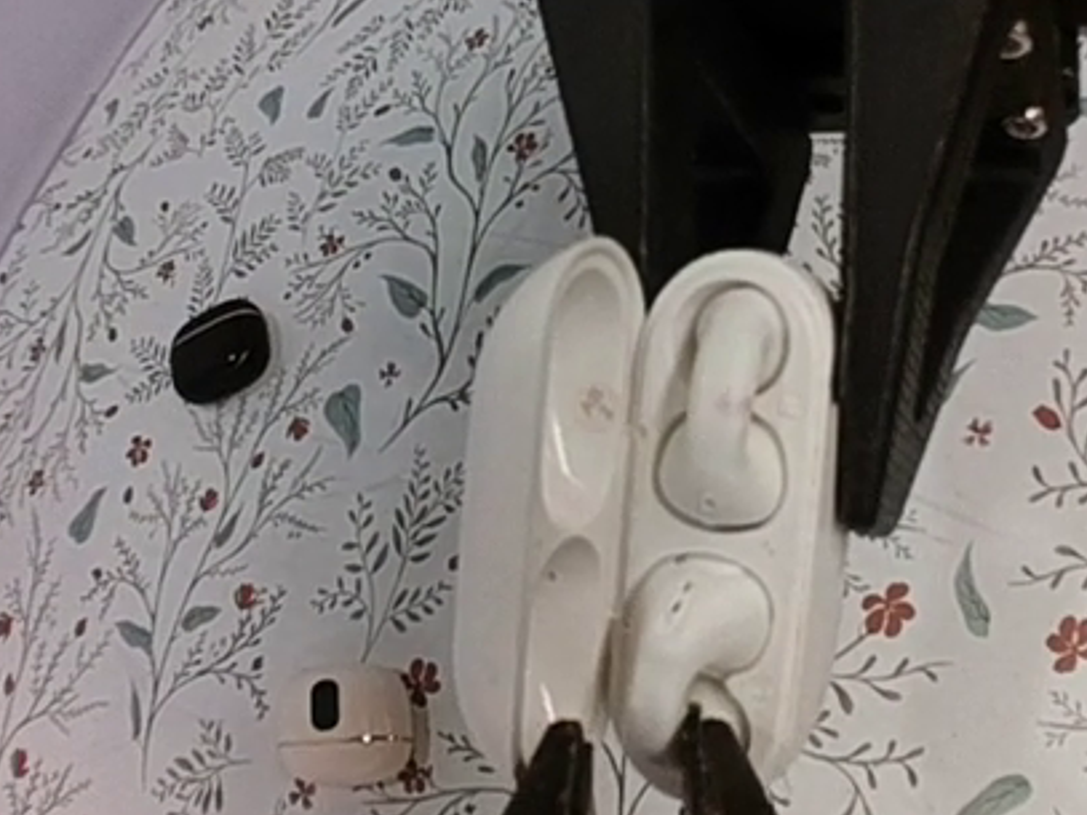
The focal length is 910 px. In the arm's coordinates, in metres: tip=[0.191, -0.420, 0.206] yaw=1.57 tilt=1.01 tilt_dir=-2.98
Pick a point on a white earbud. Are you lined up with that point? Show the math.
White earbud: at (725, 471)
Going straight down, the gripper lands at: (795, 775)
Gap right in the picture ≈ 0.012 m (measured in the arm's xy plane; from this camera angle, the point appears left of the landing spot)
Gap up in the picture ≈ 0.029 m
Picture right, in the arm's axes = (cos(yaw), sin(yaw)) = (cos(1.57), sin(1.57)) = (0.001, 1.000)
Picture up, in the arm's axes = (-sin(yaw), cos(yaw)) = (-1.000, 0.001)
Move = gap right × picture right + gap up × picture up = 0.012 × (0.001, 1.000) + 0.029 × (-1.000, 0.001) = (-0.029, 0.012) m
Goal = tip + move = (0.191, -0.420) + (-0.029, 0.012) = (0.162, -0.408) m
Length of the move = √((-0.029)² + 0.012²) = 0.031 m
Lined up (within 0.02 m)? 0.031 ≥ 0.02, so no
